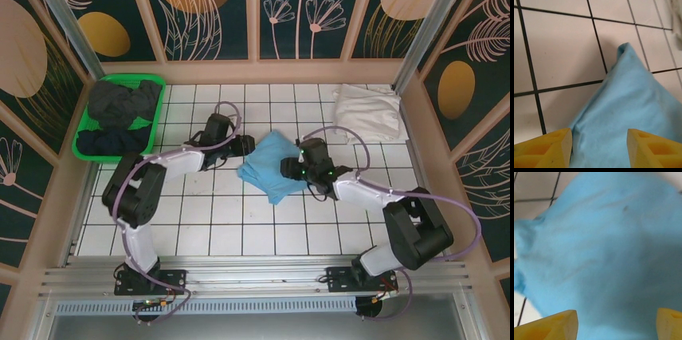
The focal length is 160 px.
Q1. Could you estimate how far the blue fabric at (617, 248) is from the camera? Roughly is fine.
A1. 154 millimetres.

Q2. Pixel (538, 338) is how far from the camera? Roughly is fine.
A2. 75 millimetres.

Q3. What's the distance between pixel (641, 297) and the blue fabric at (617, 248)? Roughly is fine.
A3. 50 millimetres.

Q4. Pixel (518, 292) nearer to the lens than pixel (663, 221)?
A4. Nope.

